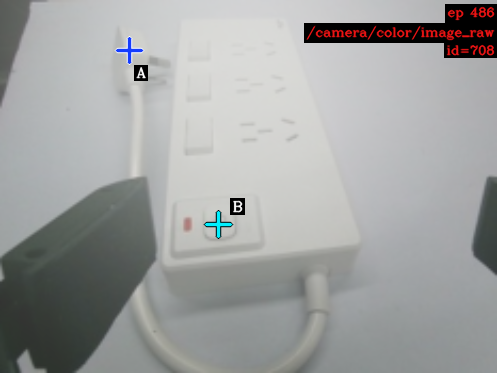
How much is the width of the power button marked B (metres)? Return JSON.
{"estimate_m": 0.013}
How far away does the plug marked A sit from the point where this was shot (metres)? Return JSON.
{"estimate_m": 0.213}
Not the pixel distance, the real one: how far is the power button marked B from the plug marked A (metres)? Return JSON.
{"estimate_m": 0.143}
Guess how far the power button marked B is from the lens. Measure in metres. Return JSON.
{"estimate_m": 0.143}
